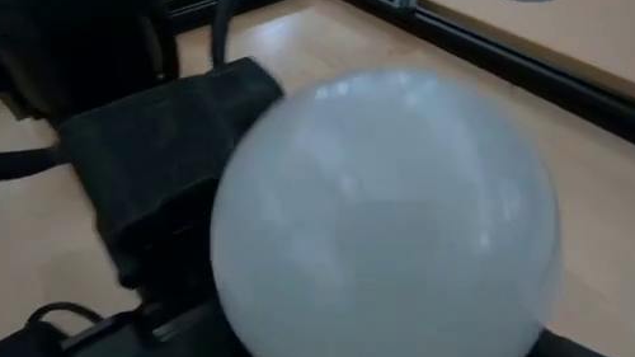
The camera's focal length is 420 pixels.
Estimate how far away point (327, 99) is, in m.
0.072
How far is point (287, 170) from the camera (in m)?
0.067
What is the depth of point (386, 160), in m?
0.064
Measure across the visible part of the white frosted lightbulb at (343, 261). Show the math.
Real size ≈ 5.7 cm
Edge pixels: (211, 261), (560, 261)
Size in the image = 560 - 211 = 349 px
